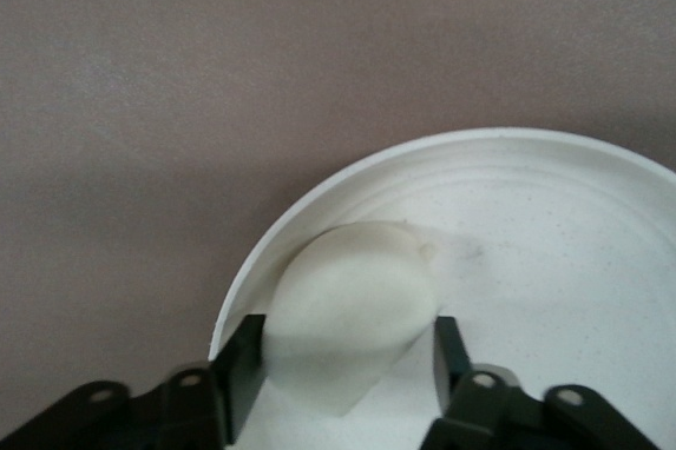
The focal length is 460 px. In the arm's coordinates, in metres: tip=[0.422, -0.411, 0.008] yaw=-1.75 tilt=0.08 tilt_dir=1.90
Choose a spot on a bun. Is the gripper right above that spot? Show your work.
Bun: pixel (349, 315)
Where the gripper would land: (348, 355)
Gap right in the picture ≈ 0.005 m
Gap up in the picture ≈ 0.025 m
Picture right, in the arm's axes = (cos(yaw), sin(yaw)) = (cos(-1.75), sin(-1.75)) = (-0.178, -0.984)
Picture up, in the arm's axes = (-sin(yaw), cos(yaw)) = (0.984, -0.178)
Move = gap right × picture right + gap up × picture up = 0.005 × (-0.178, -0.984) + 0.025 × (0.984, -0.178) = (0.024, -0.009) m
New position = tip + move = (0.422, -0.411) + (0.024, -0.009) = (0.446, -0.420) m
Length of the move = √(0.024² + (-0.009)²) = 0.026 m
Lined up (within 0.02 m)? 0.026 ≥ 0.02, so no
